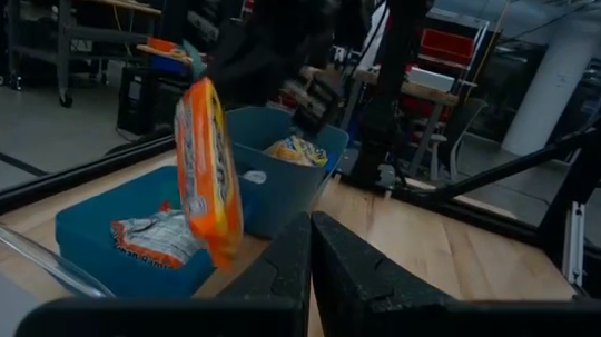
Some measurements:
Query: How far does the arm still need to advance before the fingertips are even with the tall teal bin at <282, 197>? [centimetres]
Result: ~30.8 centimetres
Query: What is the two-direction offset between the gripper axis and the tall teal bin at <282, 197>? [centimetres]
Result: left by 1.0 centimetres; down by 13.1 centimetres
